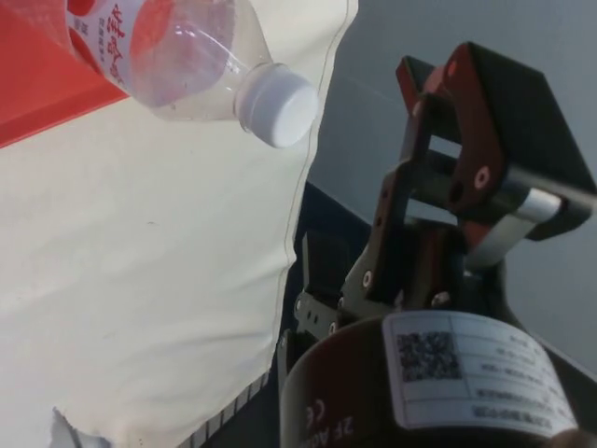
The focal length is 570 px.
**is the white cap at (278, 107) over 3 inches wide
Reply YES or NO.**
NO

